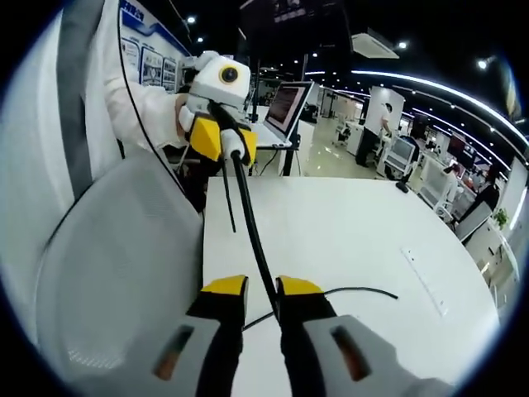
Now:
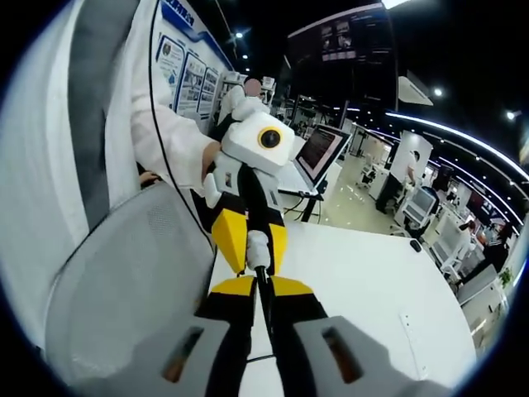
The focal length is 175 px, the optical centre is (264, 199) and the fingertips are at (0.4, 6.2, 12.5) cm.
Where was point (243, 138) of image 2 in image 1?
[207, 79]
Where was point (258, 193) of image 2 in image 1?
[226, 116]
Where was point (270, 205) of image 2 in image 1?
[238, 121]
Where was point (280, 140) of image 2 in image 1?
[238, 74]
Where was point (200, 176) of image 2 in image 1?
[175, 127]
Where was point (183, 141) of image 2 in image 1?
[156, 102]
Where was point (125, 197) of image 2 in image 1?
[107, 168]
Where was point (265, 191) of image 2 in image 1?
[233, 116]
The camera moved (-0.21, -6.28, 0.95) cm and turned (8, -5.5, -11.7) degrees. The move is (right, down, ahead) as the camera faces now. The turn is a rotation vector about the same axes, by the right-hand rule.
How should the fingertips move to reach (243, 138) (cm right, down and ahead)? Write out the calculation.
In image 1: (207, 79)
Lens distortion: too large to triangulate
Depth ≈ 18.0 cm
Right of the camera ≈ -2.3 cm
Down from the camera ≈ -6.6 cm
Offset = (right, down, depth) - fingertips = (-2.3, -6.6, 18.0) - (0.4, 6.2, 12.5) = (-2.7, -12.8, 5.5) cm
Between the fingers? no
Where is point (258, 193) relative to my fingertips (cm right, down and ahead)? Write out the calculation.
In image 1: (226, 116)
Lens distortion: too large to triangulate
Depth ≈ 17.1 cm
Right of the camera = (x - centre x) * depth / focal length = (258 - 264) * 17.1 / 175 = -0.6 cm
Down from the camera = (y - centre y) * depth / focal length = (193 - 199) * 17.1 / 175 = -0.6 cm
Offset = (right, down, depth) - fingertips = (-0.6, -0.6, 17.1) - (0.4, 6.2, 12.5) = (-1.0, -6.8, 4.6) cm
Between the fingers? no
